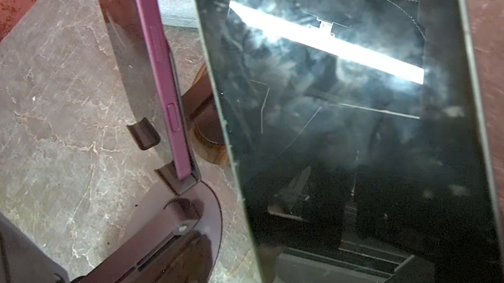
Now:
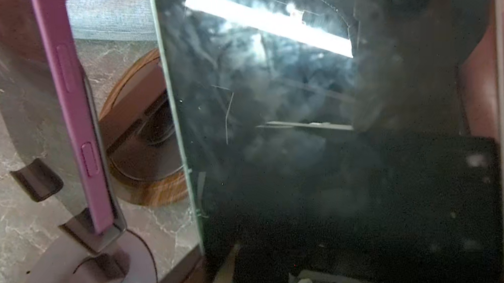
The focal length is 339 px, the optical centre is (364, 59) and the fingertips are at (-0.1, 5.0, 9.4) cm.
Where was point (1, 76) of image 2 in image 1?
[124, 54]
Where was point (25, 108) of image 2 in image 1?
[144, 81]
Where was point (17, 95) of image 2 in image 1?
[139, 71]
